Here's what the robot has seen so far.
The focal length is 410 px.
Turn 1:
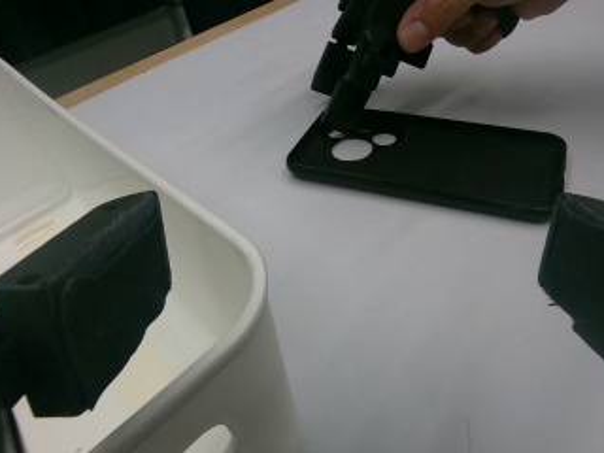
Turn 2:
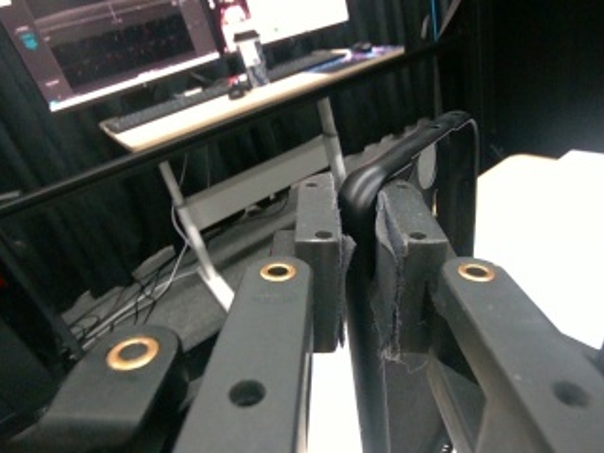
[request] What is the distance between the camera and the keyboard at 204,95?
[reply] The keyboard at 204,95 sits about 1456 millimetres away.
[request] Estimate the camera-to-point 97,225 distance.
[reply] Maybe 1927 millimetres.
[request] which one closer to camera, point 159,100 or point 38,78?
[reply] Point 38,78 is closer.
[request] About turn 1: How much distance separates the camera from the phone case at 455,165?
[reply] I'd say 261 millimetres.
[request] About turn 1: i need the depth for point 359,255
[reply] Somewhere near 219 millimetres.
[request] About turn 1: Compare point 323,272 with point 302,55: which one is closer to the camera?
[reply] Closer: point 323,272
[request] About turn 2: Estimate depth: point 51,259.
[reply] I'd estimate 1865 millimetres.
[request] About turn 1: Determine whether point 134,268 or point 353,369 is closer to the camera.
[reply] Going with point 134,268.
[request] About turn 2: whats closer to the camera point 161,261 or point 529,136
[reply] Closer: point 529,136
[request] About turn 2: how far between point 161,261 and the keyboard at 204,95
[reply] Estimated: 1009 millimetres.
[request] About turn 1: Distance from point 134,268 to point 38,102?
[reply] approx 163 millimetres
